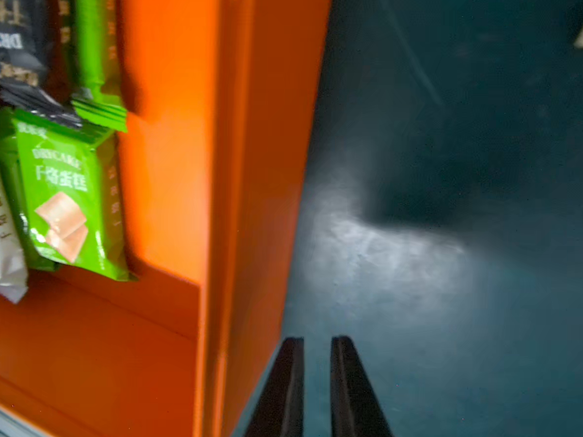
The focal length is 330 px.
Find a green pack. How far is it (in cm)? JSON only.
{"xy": [68, 159], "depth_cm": 14.0}
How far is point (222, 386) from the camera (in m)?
0.097
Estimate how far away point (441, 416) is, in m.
0.141
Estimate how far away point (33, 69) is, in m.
0.114
